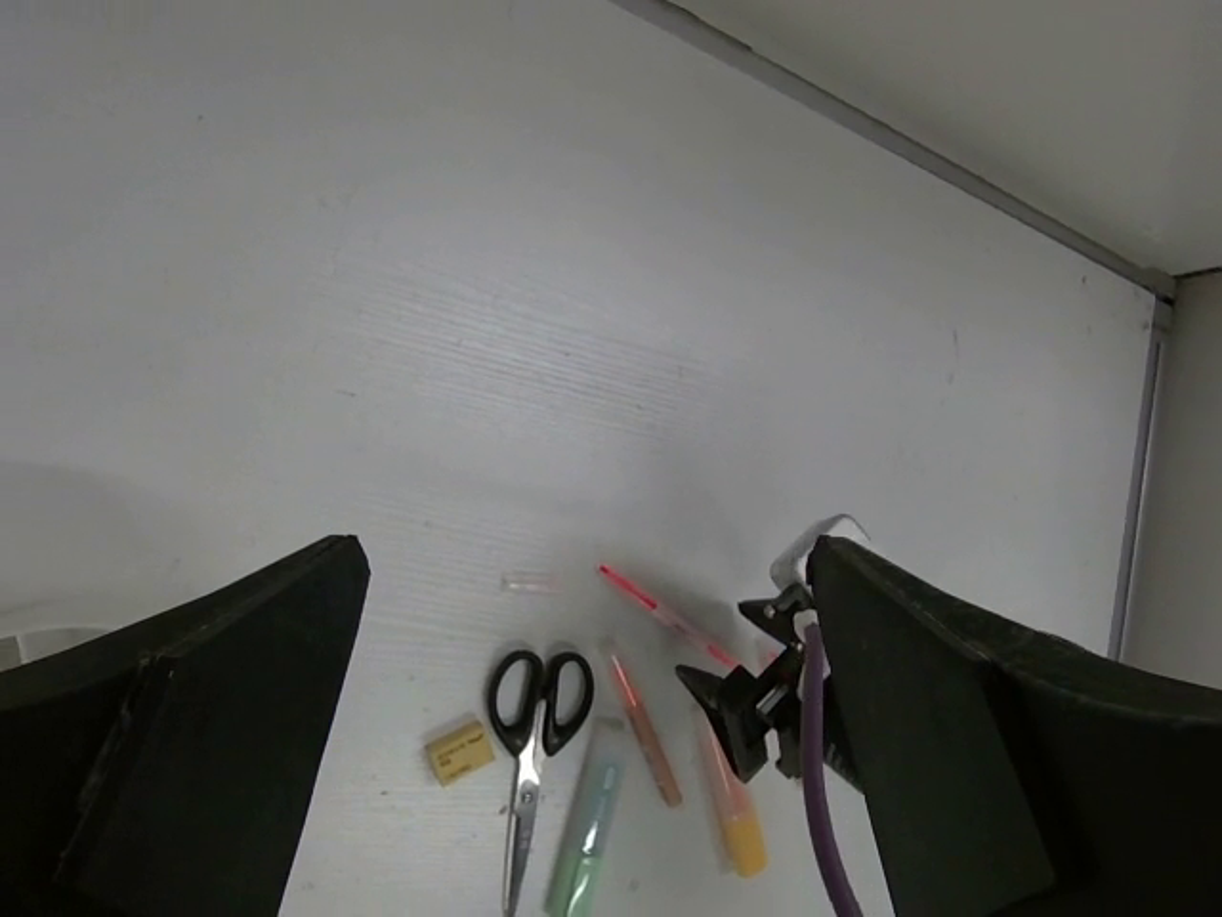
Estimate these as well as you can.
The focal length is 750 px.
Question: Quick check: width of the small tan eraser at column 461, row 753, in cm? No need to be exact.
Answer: 3cm.

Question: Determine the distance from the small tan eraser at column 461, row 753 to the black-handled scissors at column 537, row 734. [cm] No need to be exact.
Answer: 5cm.

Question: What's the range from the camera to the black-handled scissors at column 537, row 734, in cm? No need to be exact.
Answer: 44cm.

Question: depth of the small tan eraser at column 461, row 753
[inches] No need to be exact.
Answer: 16in.

